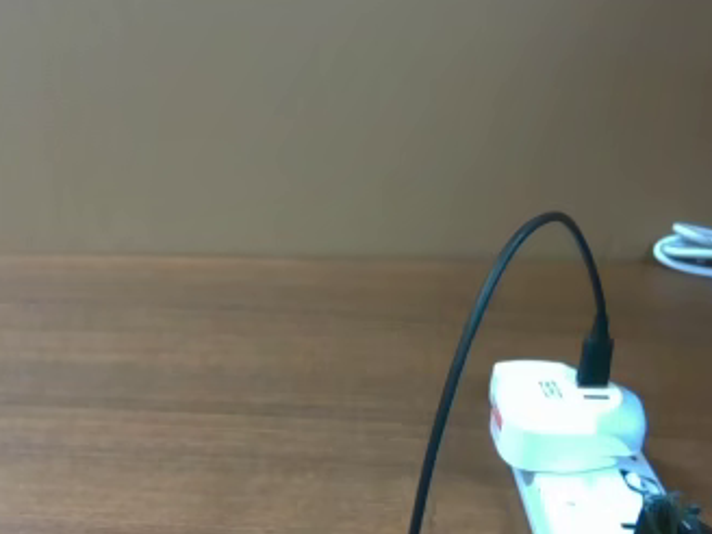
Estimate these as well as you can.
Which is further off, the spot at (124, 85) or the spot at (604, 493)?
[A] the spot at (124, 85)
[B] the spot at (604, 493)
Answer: [A]
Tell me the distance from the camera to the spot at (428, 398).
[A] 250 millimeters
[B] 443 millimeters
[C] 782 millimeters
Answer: [B]
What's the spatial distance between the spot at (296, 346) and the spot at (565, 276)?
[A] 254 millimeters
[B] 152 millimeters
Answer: [A]
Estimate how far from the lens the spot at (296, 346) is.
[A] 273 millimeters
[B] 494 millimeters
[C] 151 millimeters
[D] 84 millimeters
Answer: [B]
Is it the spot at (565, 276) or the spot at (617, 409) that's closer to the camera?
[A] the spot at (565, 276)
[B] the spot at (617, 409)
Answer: [B]
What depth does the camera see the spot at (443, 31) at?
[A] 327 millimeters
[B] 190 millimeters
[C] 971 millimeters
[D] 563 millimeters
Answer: [D]
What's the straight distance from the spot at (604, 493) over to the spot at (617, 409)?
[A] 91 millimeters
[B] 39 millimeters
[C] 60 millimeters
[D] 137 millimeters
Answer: [B]
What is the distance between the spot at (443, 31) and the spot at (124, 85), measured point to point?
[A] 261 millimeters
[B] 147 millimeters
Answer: [A]
